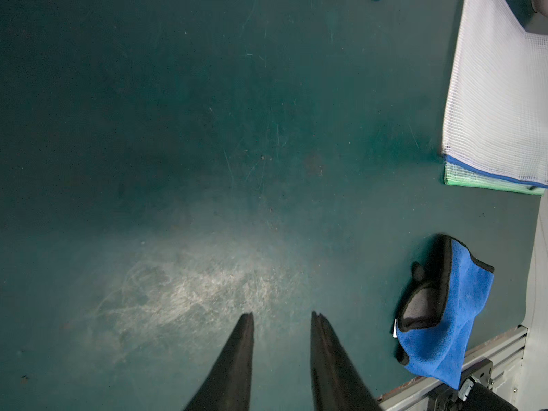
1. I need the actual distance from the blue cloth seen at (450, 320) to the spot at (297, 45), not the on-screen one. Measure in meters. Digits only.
0.327
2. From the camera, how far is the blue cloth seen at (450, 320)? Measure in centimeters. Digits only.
26.7
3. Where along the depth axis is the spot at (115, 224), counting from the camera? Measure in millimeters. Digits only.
145
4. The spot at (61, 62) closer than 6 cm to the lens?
No.
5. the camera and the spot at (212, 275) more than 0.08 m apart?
Yes.
